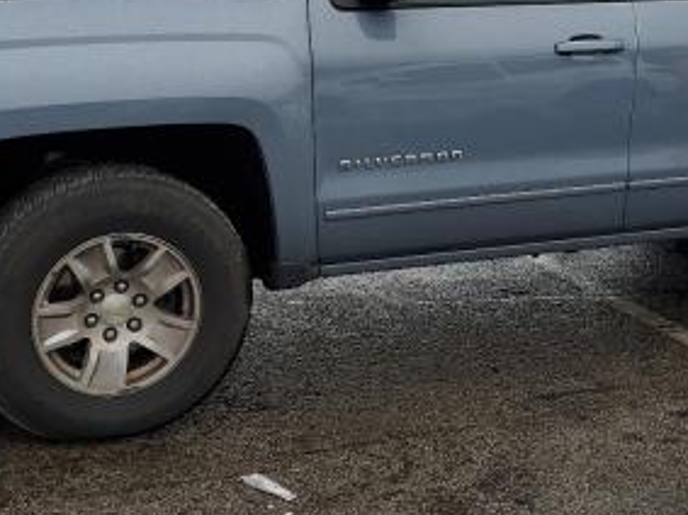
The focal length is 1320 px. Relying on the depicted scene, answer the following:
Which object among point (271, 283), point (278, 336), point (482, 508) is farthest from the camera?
point (278, 336)

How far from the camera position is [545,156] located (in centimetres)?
454

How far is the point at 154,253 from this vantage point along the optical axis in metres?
4.10

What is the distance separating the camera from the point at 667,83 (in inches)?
184

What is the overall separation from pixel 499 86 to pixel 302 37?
0.71m

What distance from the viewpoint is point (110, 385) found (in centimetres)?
413

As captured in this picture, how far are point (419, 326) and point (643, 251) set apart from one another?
1834mm

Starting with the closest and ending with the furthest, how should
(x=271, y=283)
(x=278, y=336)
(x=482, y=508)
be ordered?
1. (x=482, y=508)
2. (x=271, y=283)
3. (x=278, y=336)

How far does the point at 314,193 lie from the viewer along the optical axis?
425cm

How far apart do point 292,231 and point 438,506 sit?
40.1 inches

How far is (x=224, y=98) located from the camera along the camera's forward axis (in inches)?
158

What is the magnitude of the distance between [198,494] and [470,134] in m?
1.46

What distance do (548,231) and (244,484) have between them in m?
1.45

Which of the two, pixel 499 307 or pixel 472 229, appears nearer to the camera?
pixel 472 229

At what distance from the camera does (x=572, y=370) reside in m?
4.95

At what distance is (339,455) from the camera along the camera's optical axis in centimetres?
416

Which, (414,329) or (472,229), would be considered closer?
(472,229)

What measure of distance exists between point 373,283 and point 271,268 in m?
1.73

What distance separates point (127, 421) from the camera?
164 inches

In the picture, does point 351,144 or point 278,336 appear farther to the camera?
point 278,336

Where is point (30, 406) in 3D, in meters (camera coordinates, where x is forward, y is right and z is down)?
(4.04, -0.93, 0.44)

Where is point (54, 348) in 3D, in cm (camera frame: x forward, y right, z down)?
(405, -86, 27)

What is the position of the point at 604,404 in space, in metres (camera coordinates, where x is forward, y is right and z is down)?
(4.60, 0.91, 0.51)
